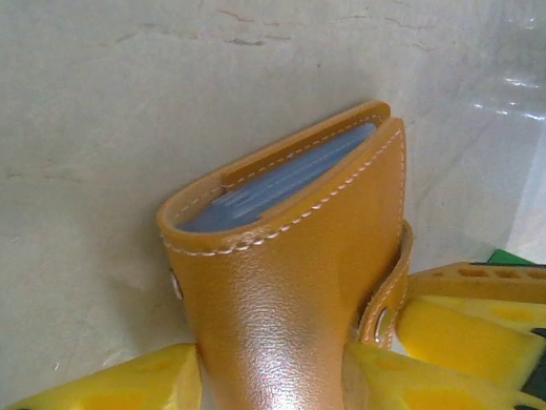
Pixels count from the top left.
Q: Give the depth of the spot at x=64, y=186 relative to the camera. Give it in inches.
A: About 2.7 in.
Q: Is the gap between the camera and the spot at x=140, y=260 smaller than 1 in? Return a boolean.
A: false
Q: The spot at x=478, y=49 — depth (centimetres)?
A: Estimated at 16.0 cm.
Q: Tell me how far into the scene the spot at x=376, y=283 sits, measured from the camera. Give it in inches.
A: The depth is 4.5 in.
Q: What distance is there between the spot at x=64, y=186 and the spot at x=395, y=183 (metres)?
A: I get 0.079 m.
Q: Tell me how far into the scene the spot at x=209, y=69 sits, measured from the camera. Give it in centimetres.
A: The depth is 8.1 cm.
